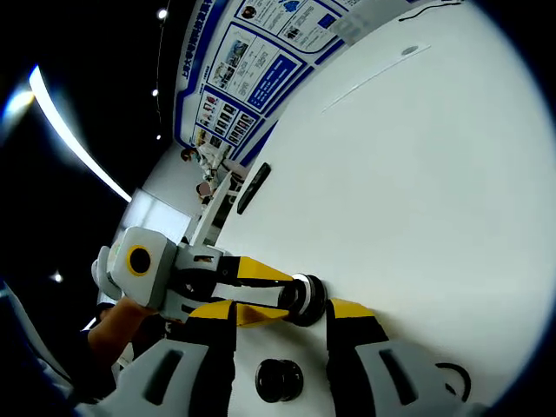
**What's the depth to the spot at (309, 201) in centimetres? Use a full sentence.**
Relative to the camera, the spot at (309, 201) sits at a depth of 22.7 cm.

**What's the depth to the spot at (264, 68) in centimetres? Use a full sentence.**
Relative to the camera, the spot at (264, 68) sits at a depth of 165.0 cm.

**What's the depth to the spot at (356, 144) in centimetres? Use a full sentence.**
Relative to the camera, the spot at (356, 144) sits at a depth of 19.7 cm.

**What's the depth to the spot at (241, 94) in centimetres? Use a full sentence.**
Relative to the camera, the spot at (241, 94) sits at a depth of 208.9 cm.

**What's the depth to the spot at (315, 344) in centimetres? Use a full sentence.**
Relative to the camera, the spot at (315, 344) sits at a depth of 11.2 cm.

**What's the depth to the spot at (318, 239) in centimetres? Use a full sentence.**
Relative to the camera, the spot at (318, 239) sits at a depth of 17.8 cm.

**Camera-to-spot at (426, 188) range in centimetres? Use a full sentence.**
The spot at (426, 188) appears at a camera distance of 9.7 cm.

